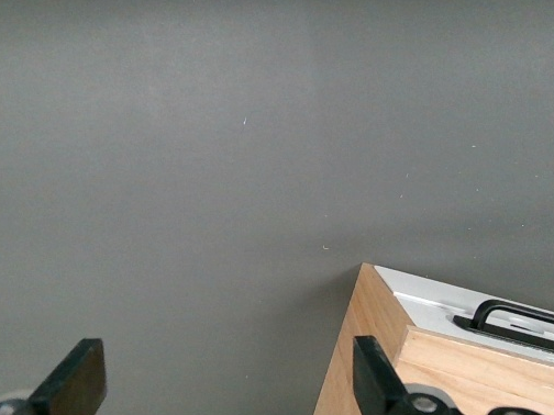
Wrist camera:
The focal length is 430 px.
**Question:** What's the range from the camera to the spot at 95,120 (cm)? Round it. Just the number.
**Answer:** 56

**Question:** how far away is the spot at 35,100 from the camera in this shot
(in cm) Round it. Just the number.
**Answer:** 56

**Question:** I want to know how far the spot at 392,290 is from the camera. (in cm) Round it. Just the number.
**Answer:** 50

**Question:** How far off is the spot at 135,313 from whoever took this picture (cm)? Round it. Just the number.
**Answer:** 61

